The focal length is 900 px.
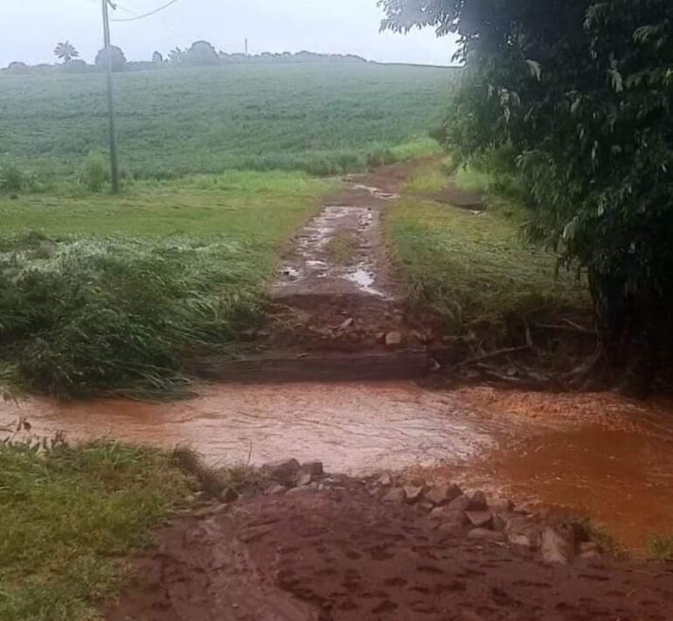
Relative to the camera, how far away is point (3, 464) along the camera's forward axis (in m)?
7.27

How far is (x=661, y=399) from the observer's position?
10.5 m

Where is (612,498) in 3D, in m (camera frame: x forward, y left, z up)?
(7.95, -2.43, -1.66)

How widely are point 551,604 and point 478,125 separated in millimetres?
5851

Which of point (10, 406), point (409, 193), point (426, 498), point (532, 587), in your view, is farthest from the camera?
point (409, 193)

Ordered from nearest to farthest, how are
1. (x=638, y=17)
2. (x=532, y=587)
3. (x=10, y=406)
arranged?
(x=532, y=587)
(x=638, y=17)
(x=10, y=406)

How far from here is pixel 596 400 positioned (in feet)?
34.4

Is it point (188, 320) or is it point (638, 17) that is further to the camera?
point (188, 320)

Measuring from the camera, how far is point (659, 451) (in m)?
9.16

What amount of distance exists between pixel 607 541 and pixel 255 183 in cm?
1957

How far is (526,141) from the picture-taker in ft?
31.5

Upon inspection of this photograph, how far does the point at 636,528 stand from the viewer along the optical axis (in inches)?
284

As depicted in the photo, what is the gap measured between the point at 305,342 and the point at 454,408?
2.27 meters

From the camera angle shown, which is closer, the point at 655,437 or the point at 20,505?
the point at 20,505

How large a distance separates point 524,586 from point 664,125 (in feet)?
15.4

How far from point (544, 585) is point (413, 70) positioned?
41174 millimetres

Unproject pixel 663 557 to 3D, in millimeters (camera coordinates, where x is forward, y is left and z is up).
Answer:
(6305, -2286, -1725)

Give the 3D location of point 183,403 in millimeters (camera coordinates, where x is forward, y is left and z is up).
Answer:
(10438, 1774, -1076)

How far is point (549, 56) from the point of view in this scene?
912 centimetres

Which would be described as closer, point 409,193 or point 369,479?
point 369,479

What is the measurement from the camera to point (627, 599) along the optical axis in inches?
213

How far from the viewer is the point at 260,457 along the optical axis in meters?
8.72

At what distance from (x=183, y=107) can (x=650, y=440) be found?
3500cm
